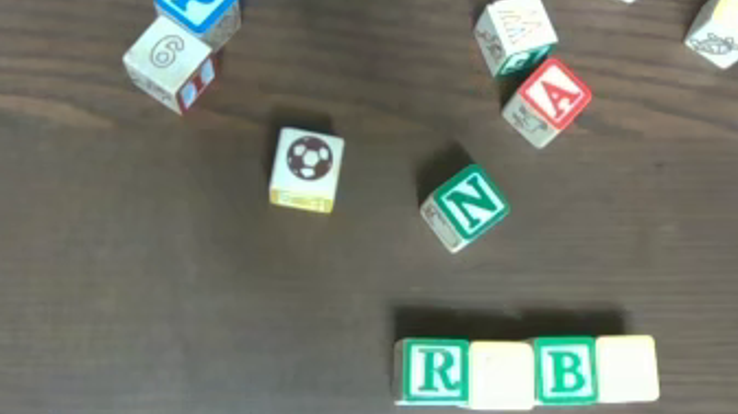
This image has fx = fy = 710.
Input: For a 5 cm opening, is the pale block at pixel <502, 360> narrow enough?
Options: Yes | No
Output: Yes
